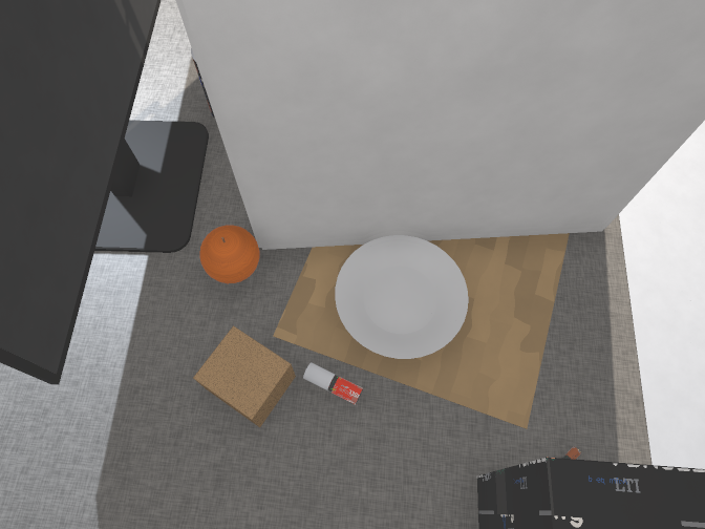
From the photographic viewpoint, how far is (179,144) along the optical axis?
77.4 centimetres

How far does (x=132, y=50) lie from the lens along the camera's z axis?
0.699 metres

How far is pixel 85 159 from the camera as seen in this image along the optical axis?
0.585 meters

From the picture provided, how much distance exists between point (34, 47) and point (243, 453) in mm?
469

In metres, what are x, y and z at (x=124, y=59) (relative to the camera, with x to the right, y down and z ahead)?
(-0.296, -0.266, 0.674)

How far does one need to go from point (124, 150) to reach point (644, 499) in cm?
69.0

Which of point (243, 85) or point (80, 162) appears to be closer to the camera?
point (243, 85)

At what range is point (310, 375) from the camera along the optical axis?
620 millimetres

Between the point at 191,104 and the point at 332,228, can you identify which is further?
the point at 191,104

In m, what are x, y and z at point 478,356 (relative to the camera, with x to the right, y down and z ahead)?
(0.155, 0.113, 0.652)

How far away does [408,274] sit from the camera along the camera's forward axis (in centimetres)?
69.3

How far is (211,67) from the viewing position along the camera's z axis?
418 millimetres

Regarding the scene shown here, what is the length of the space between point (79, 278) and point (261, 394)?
0.792 feet

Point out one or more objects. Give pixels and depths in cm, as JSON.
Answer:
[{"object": "battery", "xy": [333, 383], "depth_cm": 61.5}, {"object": "box", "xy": [246, 376], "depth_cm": 57.7}, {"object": "plate", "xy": [401, 297], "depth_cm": 67.9}, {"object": "monitor", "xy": [15, 166], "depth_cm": 46.3}]

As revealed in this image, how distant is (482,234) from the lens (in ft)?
2.339

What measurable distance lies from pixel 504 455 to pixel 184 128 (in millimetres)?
627

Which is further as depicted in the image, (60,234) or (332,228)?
(332,228)

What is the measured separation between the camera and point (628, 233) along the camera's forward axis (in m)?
1.558
